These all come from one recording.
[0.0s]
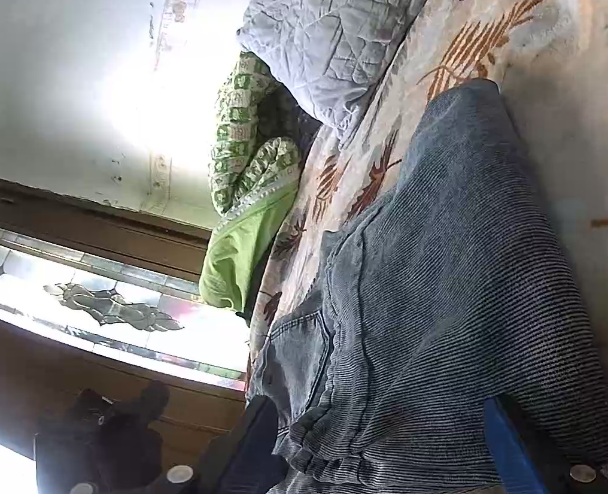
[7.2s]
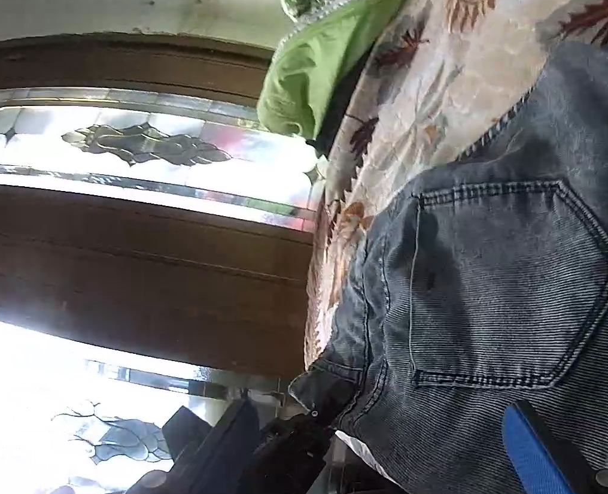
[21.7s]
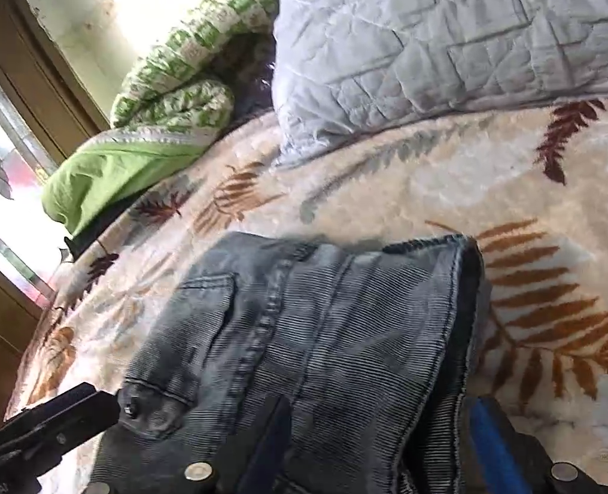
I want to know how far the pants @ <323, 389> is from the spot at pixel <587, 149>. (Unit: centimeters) Straight line: 29.3cm.
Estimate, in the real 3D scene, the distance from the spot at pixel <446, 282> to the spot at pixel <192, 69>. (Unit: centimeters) The distance is about 59.1cm.
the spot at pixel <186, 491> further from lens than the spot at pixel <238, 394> No.
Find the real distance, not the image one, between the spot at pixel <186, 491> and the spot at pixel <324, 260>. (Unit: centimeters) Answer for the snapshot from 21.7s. 16.2cm or so.
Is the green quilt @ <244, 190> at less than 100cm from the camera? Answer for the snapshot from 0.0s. Yes.
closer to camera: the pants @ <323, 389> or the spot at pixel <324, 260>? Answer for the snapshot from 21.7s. Closer: the pants @ <323, 389>
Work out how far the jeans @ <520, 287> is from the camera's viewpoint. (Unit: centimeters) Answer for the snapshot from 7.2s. Close to 14.9cm.
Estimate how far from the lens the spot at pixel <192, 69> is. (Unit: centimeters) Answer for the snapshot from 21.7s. Depth: 57.6cm.
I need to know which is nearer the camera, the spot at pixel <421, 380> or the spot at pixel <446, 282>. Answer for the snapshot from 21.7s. The closer one is the spot at pixel <421, 380>.
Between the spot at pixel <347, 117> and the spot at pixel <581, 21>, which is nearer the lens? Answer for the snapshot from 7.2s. The spot at pixel <581, 21>, it seems.
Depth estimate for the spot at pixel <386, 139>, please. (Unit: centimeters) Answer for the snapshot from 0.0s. About 38.4cm from the camera.
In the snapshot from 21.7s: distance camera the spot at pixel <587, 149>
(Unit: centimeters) 24.3cm or so.
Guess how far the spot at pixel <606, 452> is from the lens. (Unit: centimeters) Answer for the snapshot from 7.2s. The depth is 8.5cm.
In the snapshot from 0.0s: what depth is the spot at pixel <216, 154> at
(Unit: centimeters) It's roughly 81.1cm from the lens.
